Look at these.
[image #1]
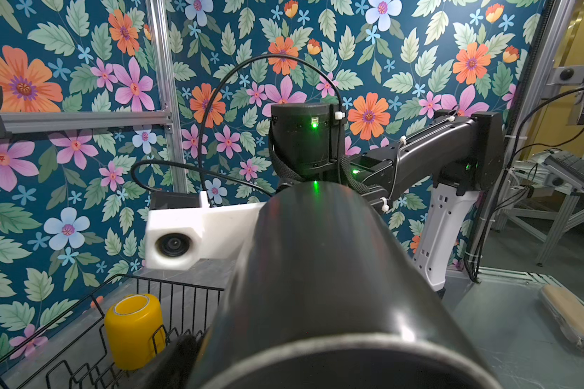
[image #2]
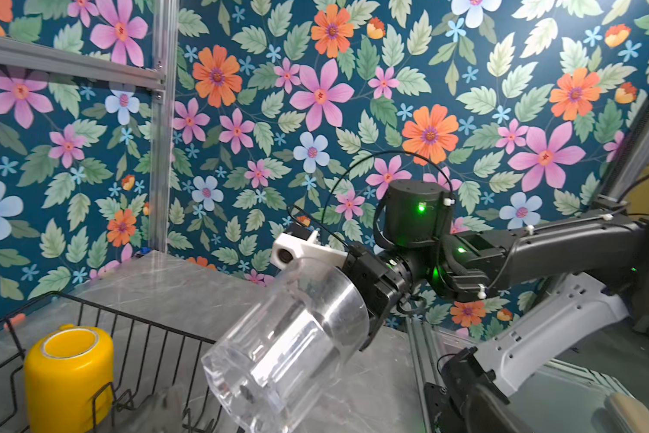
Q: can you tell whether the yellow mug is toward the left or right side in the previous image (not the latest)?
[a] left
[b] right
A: [a] left
